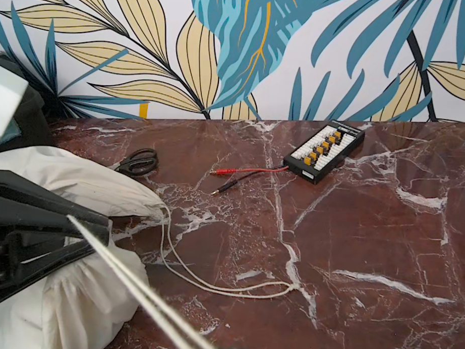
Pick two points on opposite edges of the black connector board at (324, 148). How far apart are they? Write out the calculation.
Physical size ≈ 6.9 cm
Endpoints: (313, 135), (338, 164)
Apparent size = √((338 - 313)² + (164 - 135)²) = 38 px
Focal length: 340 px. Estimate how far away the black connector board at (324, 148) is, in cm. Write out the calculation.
Depth = focal length · physical size / apparent size = 340 · 6.9 / 38 = 61.7 cm
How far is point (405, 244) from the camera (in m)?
0.450
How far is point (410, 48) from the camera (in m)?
0.589
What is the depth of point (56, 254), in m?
0.248
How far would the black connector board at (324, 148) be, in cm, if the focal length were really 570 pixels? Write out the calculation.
Depth = focal length · physical size / apparent size = 570 · 6.9 / 38 = 103.5 cm
